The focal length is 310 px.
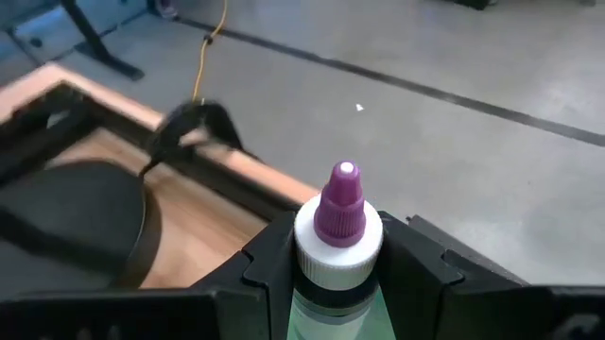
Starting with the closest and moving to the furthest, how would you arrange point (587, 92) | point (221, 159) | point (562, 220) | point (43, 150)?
point (221, 159) < point (43, 150) < point (562, 220) < point (587, 92)

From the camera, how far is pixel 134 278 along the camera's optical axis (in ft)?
0.694

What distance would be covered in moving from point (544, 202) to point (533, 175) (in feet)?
0.437

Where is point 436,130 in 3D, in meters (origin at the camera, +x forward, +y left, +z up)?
(1.436, -0.605, 0.189)

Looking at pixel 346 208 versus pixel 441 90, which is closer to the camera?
pixel 346 208

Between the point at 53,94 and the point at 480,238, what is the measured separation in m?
1.214

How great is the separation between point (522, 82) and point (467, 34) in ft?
1.763

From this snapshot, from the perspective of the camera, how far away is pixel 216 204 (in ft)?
0.841

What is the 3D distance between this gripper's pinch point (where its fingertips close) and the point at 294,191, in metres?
0.144

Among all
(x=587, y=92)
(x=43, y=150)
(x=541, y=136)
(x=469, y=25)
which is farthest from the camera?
(x=469, y=25)

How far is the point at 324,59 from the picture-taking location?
1.891 meters

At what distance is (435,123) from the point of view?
1.468 meters

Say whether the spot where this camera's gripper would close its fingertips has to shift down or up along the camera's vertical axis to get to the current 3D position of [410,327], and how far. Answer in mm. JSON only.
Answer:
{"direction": "down", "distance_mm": 19}

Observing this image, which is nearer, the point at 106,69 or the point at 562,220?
the point at 562,220

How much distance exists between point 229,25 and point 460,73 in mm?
1637

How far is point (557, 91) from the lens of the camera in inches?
60.07

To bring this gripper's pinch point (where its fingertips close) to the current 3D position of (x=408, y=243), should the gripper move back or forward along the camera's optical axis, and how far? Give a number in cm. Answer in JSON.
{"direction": "back", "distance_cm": 3.2}

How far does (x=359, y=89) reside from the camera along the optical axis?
167.6cm

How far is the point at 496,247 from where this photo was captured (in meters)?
1.056

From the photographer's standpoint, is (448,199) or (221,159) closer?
(221,159)

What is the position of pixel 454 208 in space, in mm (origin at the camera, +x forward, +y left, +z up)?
(1170, -562, -143)

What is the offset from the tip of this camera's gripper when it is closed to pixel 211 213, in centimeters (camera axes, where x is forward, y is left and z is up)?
(14.2, 9.0, -1.7)

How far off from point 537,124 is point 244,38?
5.962ft

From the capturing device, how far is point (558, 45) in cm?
176.5

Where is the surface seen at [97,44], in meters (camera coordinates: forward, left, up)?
(1.993, 1.381, 0.831)

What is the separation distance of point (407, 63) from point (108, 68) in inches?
76.34

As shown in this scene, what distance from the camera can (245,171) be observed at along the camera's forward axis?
26.5 centimetres
